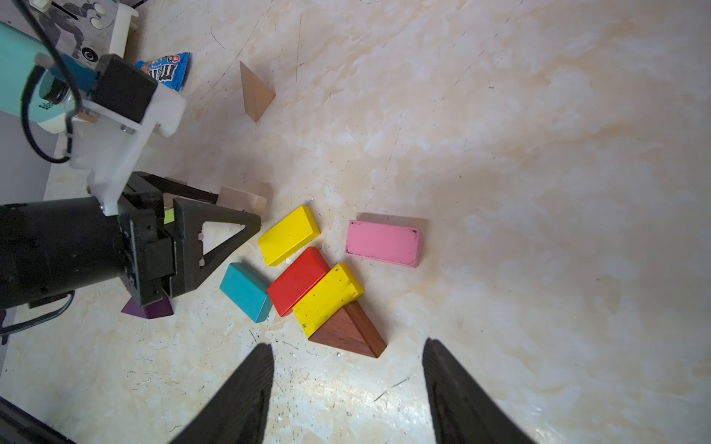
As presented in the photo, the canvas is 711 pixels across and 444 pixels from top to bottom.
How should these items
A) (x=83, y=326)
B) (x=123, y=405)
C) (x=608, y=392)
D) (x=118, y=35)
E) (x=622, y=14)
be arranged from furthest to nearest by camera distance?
(x=118, y=35) → (x=83, y=326) → (x=123, y=405) → (x=622, y=14) → (x=608, y=392)

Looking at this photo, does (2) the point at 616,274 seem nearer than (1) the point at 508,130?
Yes

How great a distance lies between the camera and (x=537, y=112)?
196 millimetres

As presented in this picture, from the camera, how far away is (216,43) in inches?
14.82

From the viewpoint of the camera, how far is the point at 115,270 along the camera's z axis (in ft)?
0.581

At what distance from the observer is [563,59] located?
0.195 meters

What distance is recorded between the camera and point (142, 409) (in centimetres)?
30.4

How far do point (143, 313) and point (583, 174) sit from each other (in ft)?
1.446

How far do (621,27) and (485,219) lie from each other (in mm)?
164

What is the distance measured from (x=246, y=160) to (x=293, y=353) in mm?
211

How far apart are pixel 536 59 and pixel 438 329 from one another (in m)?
0.218

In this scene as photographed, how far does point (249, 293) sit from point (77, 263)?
127 mm

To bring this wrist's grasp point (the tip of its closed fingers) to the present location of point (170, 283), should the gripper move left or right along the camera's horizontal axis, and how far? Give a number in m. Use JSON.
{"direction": "left", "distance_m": 0.130}

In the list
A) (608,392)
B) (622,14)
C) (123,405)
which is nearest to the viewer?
(608,392)

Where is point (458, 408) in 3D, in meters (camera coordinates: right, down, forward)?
(0.031, 0.051, 0.070)

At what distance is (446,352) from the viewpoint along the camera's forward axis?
8.4 cm

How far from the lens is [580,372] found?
0.525 ft

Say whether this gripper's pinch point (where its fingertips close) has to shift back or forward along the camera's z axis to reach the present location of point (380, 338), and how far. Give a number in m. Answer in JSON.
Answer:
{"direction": "forward", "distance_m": 0.112}

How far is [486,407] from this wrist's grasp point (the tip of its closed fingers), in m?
0.048

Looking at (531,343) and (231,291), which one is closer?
(531,343)

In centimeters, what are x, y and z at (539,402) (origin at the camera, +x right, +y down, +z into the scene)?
(12.8, 11.6, 16.5)

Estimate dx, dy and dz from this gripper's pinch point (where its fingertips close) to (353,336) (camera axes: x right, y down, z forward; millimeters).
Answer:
(5, 37, 94)

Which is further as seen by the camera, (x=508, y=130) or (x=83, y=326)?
(x=83, y=326)

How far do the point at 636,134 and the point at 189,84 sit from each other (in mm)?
508

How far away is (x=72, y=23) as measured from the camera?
1.352ft

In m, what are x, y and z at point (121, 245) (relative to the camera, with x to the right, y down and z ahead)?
(-0.157, 0.021, 0.174)

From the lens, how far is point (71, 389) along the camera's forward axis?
368 mm
